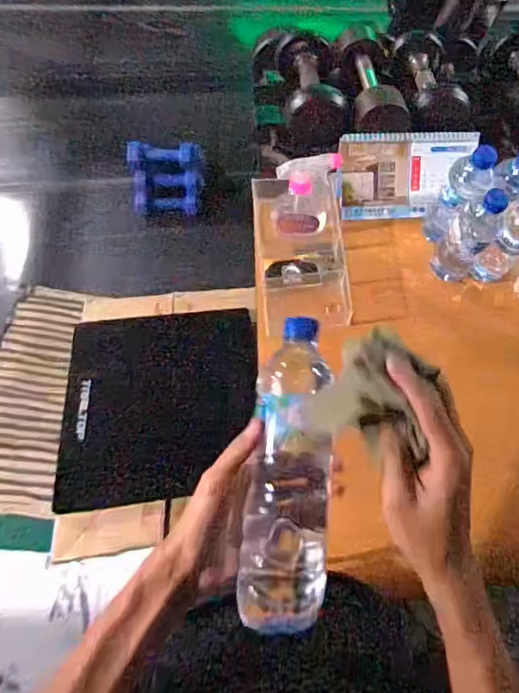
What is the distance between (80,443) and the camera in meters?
0.800

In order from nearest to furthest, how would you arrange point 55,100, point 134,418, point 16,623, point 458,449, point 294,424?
point 458,449, point 294,424, point 134,418, point 16,623, point 55,100

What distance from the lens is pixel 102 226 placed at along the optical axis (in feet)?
6.394

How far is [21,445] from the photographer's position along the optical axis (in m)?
1.628

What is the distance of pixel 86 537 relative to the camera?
2.554ft

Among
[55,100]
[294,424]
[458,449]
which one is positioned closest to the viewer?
[458,449]

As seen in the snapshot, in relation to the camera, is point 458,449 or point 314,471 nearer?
point 458,449

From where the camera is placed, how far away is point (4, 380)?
165.0 centimetres

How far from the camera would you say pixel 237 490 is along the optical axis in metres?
0.430

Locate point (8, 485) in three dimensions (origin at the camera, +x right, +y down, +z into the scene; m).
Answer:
(-0.643, 0.341, 1.600)

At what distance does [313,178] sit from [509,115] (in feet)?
1.620

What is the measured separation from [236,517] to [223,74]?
184.0 centimetres

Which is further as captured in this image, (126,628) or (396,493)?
(126,628)

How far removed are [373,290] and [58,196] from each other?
4.946ft

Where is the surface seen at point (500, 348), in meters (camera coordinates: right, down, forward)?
(0.398, 0.005, 0.760)

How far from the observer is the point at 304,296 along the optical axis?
2.566ft

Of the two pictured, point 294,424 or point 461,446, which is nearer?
point 461,446

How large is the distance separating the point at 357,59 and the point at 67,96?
1.594m

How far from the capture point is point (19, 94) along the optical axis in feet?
6.572

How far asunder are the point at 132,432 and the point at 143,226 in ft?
3.948

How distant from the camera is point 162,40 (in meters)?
1.847

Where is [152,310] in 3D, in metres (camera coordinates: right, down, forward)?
(-0.161, -0.067, 0.842)

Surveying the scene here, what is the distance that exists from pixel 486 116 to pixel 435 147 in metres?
0.220
